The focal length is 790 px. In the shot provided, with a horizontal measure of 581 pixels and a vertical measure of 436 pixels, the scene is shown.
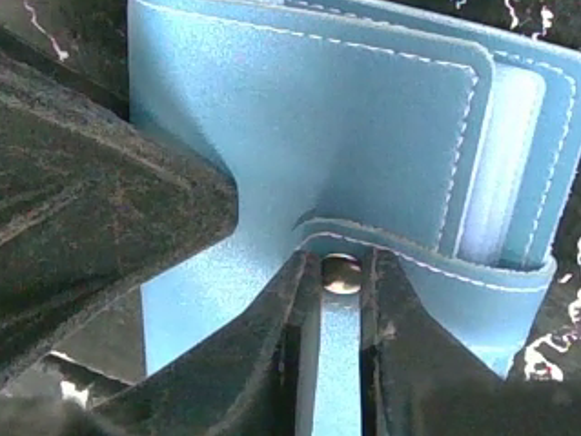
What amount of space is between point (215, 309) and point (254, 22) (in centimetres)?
6.8

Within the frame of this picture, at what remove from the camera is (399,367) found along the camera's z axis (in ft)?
0.285

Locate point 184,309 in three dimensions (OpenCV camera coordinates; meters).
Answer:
(-0.023, 0.020, 0.182)

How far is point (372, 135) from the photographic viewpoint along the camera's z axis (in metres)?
0.138

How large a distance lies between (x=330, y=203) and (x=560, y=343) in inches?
2.41

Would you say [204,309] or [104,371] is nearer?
[204,309]

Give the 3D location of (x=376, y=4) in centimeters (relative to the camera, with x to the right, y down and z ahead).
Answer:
(1.5, -3.7, 13.4)

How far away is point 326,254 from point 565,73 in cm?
5.6

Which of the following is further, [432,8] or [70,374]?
[70,374]

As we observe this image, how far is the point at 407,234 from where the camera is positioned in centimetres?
14.7

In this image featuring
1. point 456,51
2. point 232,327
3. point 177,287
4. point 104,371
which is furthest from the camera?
point 104,371

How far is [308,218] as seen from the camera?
0.153 meters

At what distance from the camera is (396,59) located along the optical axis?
129mm

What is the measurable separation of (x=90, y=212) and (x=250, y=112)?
33 millimetres

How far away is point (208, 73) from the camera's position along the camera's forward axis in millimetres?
144

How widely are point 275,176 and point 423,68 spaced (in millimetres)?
37

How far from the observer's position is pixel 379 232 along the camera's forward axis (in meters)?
0.148

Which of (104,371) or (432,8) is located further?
(104,371)

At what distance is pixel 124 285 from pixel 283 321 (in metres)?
0.047

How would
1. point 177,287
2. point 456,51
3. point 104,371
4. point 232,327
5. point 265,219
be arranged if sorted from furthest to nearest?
1. point 104,371
2. point 177,287
3. point 265,219
4. point 456,51
5. point 232,327

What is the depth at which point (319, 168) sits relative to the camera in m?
0.146

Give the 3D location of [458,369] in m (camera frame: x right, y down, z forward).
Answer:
(0.019, 0.017, 0.086)

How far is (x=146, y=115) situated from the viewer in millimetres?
155
